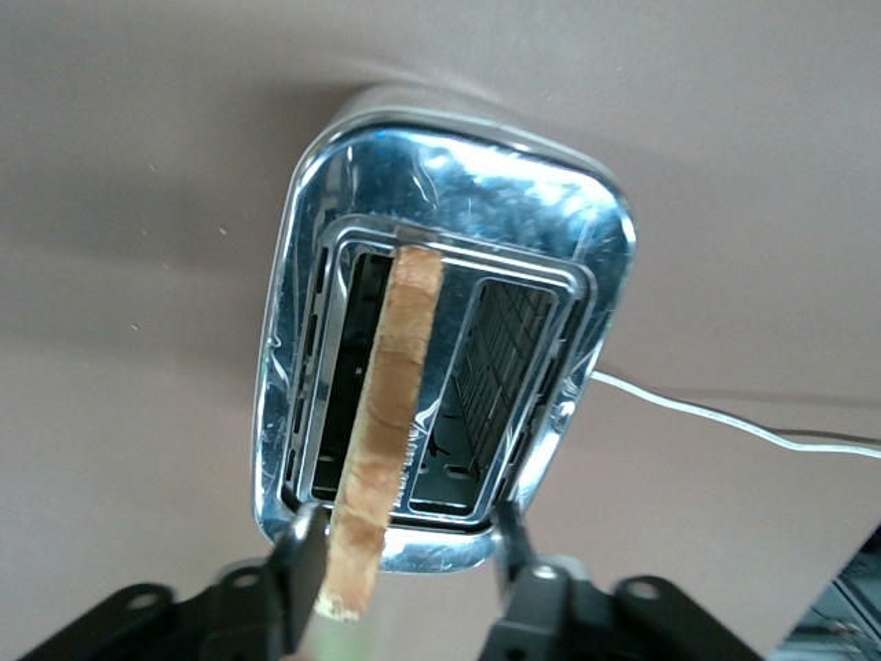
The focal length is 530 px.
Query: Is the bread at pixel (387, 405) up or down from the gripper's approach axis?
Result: Up
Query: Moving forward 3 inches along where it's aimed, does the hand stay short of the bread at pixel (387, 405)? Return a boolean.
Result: False
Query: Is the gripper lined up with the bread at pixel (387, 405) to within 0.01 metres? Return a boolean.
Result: False
